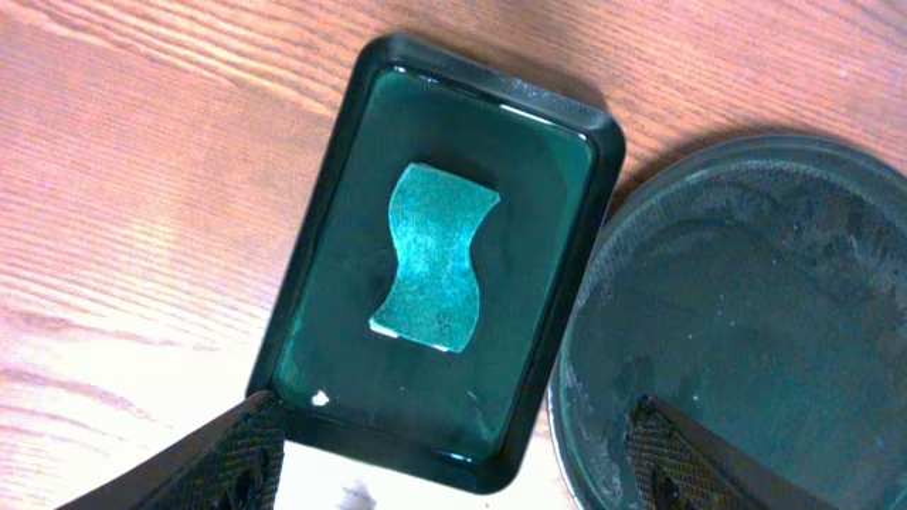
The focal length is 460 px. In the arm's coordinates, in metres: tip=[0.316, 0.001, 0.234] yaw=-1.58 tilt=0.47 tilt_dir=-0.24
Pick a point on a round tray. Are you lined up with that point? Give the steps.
Round tray: pixel (750, 312)
Going straight down, the gripper lands at: (418, 304)
Error right in the picture: about 0.260 m
Error up in the picture: about -0.010 m
Picture right, in the arm's axes = (cos(yaw), sin(yaw)) = (cos(-1.58), sin(-1.58)) = (-0.009, -1.000)
Picture up, in the arm's axes = (-sin(yaw), cos(yaw)) = (1.000, -0.009)
Move = error right * picture right + error up * picture up = 0.260 * (-0.009, -1.000) + (-0.010) * (1.000, -0.009) = (-0.012, -0.260) m
Target = tip + move = (0.316, 0.001) + (-0.012, -0.260) = (0.304, -0.259) m
Distance to move = sqrt((-0.012)^2 + (-0.260)^2) = 0.260 m
Lined up (within 0.02 m)? 0.260 >= 0.02, so no
